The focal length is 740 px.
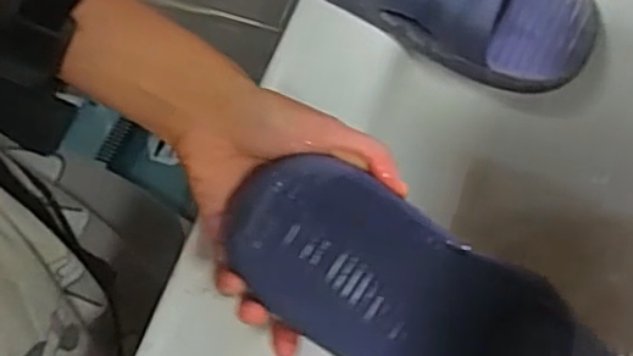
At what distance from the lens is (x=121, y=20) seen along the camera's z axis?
371 mm

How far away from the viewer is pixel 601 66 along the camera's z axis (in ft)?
1.730

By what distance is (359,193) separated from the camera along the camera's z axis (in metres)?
0.388

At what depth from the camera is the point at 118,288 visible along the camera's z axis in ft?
2.147

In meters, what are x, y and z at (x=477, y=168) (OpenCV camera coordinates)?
(0.126, -0.007, 0.569)

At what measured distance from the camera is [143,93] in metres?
0.385

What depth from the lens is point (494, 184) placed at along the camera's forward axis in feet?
1.871

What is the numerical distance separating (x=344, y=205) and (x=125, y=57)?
133mm

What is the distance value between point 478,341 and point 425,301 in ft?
0.114

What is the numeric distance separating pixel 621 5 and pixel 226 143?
0.965ft

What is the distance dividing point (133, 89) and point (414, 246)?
6.57 inches

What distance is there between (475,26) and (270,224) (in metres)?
0.177

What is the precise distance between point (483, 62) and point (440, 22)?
3.9 centimetres

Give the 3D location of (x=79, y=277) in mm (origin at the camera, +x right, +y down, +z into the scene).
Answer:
(-172, 73, 558)

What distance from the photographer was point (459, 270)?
0.396 metres

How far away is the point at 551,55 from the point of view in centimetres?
46.1

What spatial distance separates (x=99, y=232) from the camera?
25.34 inches

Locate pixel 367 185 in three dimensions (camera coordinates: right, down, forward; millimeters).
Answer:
(28, 4, 390)
